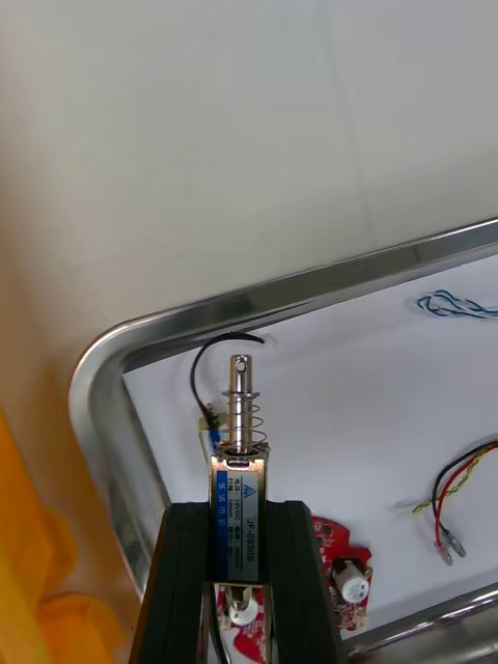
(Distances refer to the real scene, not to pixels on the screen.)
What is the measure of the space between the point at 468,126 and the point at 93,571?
0.311 m

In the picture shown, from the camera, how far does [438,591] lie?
0.260m

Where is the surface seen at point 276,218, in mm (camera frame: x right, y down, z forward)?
(19, -51, 203)

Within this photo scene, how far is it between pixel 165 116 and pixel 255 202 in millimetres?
57

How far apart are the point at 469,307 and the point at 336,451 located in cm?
10.9

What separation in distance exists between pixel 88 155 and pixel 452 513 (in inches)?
11.28

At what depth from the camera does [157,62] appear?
0.182 meters

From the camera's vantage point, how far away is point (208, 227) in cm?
19.9

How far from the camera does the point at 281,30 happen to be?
0.187 metres

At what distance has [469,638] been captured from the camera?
24.6cm

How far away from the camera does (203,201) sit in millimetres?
196

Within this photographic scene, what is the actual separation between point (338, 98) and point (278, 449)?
0.601 feet

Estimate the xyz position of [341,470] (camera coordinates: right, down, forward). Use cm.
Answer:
(5.9, 8.5, 23.2)

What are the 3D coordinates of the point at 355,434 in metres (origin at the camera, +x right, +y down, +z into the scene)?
(0.066, 0.063, 0.229)

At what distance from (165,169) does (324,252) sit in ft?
0.289

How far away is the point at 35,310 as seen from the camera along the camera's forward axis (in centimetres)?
19.5

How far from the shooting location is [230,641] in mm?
237

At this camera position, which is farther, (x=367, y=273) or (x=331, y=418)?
(x=331, y=418)

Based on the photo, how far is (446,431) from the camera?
9.35 inches

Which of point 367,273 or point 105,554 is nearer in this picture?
point 367,273

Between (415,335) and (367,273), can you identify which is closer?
(367,273)
